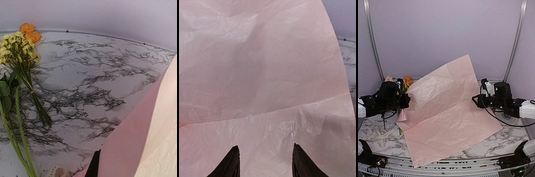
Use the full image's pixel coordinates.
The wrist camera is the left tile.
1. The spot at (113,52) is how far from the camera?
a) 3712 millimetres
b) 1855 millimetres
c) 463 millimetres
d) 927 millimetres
c)
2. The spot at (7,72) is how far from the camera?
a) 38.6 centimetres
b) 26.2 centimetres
b)
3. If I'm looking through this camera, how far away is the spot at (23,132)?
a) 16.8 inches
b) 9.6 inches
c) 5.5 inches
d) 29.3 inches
b)
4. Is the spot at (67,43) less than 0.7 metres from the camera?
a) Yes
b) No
a)
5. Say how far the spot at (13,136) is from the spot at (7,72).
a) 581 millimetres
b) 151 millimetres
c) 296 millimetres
b)
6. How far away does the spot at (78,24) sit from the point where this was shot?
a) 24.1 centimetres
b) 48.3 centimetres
b)
